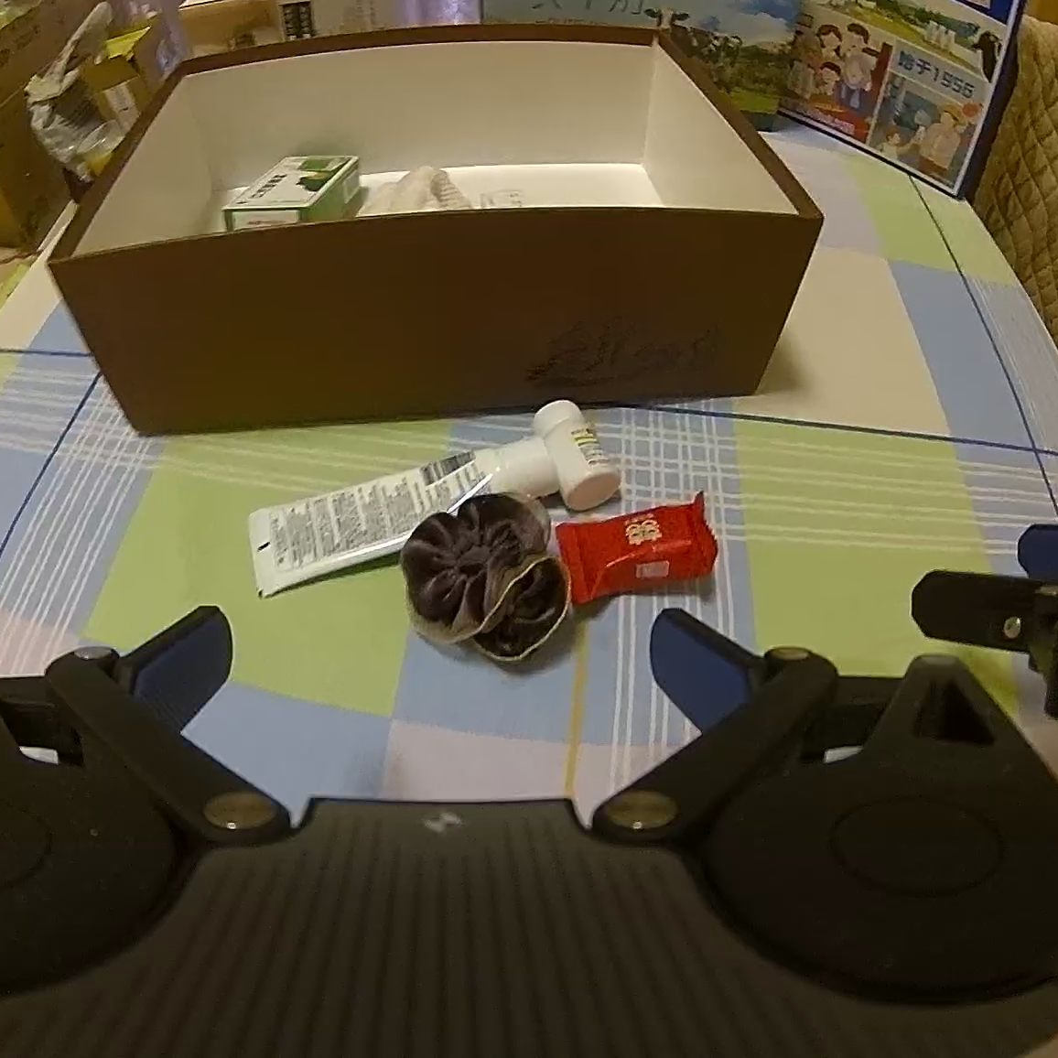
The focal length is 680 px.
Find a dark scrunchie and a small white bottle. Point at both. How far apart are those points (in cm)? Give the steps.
Dark scrunchie: pixel (485, 578), depth ~ 24.6 cm
Small white bottle: pixel (577, 455), depth ~ 29.5 cm
Gap across the image ~ 6.2 cm
Depth gap = 29.5 - 24.6 = 4.9 cm
Distance = sqrt(gap across the image**2 + depth gap**2) = sqrt(6.2**2 + 4.9**2) = 7.9 cm
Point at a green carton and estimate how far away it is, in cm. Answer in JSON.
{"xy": [293, 191], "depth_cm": 38.9}
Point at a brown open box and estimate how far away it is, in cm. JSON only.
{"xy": [426, 345], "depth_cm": 30.5}
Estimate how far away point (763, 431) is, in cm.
33.2
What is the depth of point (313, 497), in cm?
32.0
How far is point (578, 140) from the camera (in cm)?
47.3
